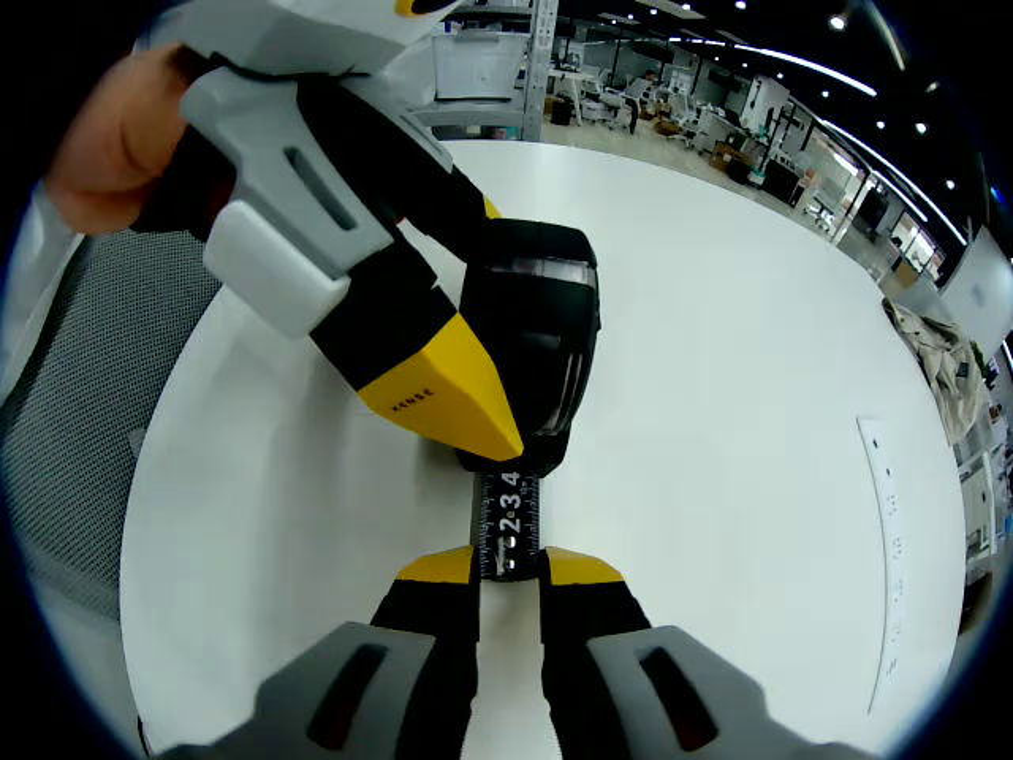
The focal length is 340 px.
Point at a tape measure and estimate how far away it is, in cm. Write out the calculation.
Location: (508, 494)
Endpoints: (478, 526), (537, 526)
Span in pixels = 537 - 478 = 59 px
Real span ≈ 2.2 cm
Depth = focal length × real span / span in pixels = 340 × 2.2 / 59 = 12.7 cm
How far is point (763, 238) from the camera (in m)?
0.328
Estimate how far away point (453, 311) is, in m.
0.077
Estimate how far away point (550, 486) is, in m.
0.143
